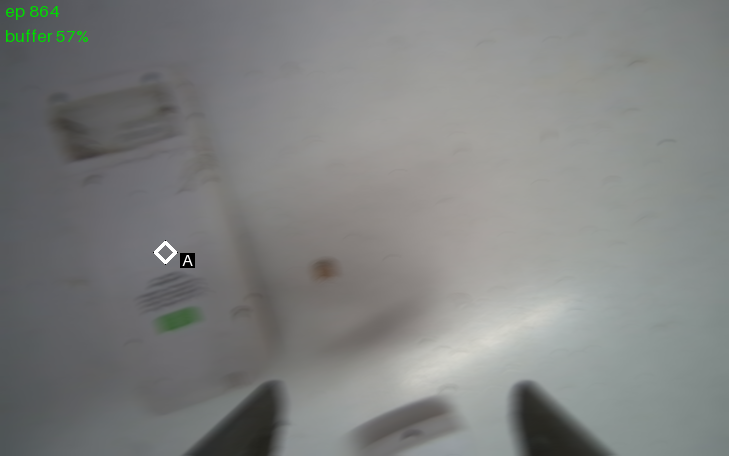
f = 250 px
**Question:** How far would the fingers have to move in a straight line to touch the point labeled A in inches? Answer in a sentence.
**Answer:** From the end effector fingertips to the point labeled A it is 4.4 inches.

